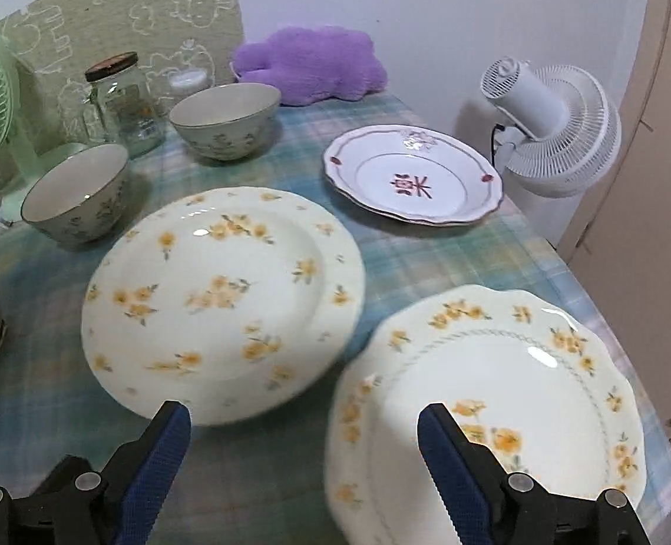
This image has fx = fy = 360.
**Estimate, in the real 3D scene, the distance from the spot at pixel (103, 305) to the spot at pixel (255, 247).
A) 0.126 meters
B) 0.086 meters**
A

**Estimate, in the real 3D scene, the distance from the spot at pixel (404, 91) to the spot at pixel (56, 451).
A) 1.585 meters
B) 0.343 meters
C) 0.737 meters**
C

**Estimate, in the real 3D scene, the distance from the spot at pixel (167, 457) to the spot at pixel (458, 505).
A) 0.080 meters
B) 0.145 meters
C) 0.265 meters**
A

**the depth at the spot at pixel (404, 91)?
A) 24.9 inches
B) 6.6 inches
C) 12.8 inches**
A

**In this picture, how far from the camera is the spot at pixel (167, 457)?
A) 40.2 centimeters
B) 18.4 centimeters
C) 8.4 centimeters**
C

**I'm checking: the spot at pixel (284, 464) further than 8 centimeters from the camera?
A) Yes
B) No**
A

